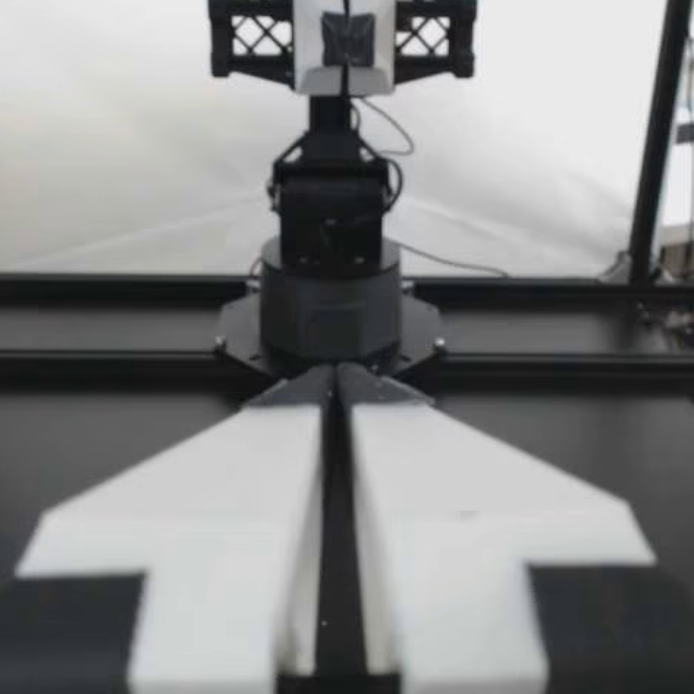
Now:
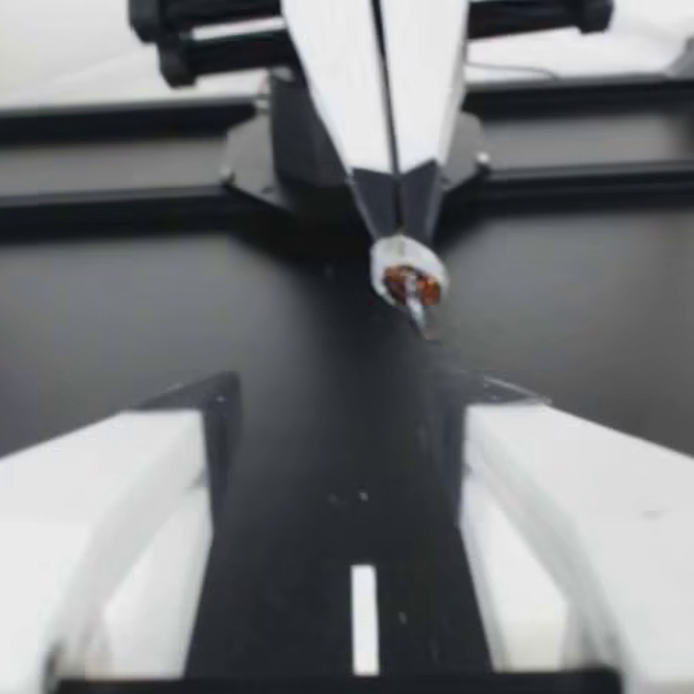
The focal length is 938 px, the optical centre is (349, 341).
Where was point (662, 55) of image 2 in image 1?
[597, 264]
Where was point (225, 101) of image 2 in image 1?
[221, 279]
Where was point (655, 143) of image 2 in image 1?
[589, 338]
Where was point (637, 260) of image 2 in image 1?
[568, 436]
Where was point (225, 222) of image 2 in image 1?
[215, 384]
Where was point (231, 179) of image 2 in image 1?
[222, 346]
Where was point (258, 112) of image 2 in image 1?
[250, 290]
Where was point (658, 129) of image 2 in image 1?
[592, 327]
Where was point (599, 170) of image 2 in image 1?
[539, 359]
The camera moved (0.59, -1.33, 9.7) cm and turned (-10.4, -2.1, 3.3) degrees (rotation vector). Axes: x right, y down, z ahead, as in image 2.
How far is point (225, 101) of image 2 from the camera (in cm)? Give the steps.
Same point in image 1: (221, 279)
Lens distortion: small
Without the rotation = (221, 279) rotated by (10.4, 2.1, -3.3) degrees = (244, 112)
Parallax in x = 244 − 225 = 19 px
Pixels from centre = 244 − 349 = -105 px
Depth = (focal length × move right − pixels from centre × move ahead) / parallax = (938 × 0.59 − (-105) × 9.7) / 19 = (553.42 − (-1018.5)) / 19 = 1571.92 / 19 = 82.7 cm
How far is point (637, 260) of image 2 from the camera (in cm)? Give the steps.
Same point in image 1: (568, 436)
Lens distortion: small
Without the rotation = (568, 436) rotated by (10.4, 2.1, -3.3) degrees = (605, 252)
Parallax in x = 605 − 637 = -32 px
Pixels from centre = 605 − 349 = 256 px
Depth = (focal length × move right − pixels from centre × move ahead) / parallax = (938 × 0.59 − 256 × 9.7) / (-32) = (553.42 − 2483.2) / (-32) = -1929.78 / (-32) = 60.3 cm
